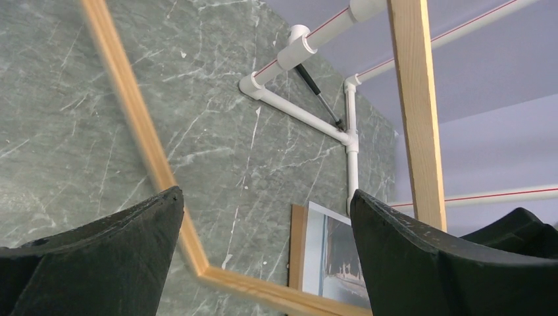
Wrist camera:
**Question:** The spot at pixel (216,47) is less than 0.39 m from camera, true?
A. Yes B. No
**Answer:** B

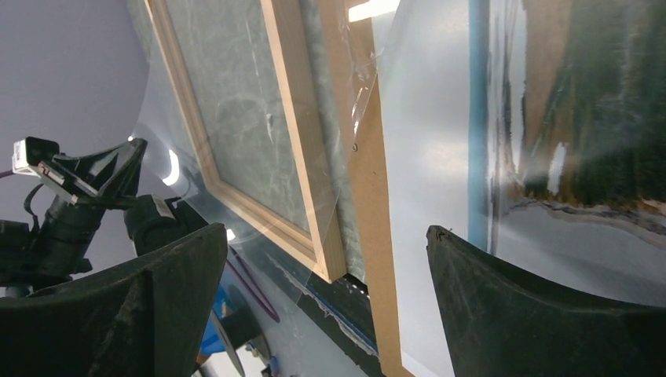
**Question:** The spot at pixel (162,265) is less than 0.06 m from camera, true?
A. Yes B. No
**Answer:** B

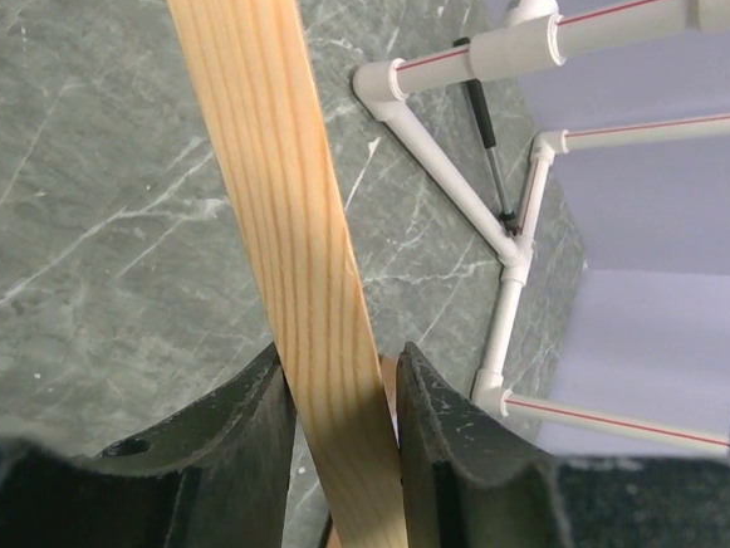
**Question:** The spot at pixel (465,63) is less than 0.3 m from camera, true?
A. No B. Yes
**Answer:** A

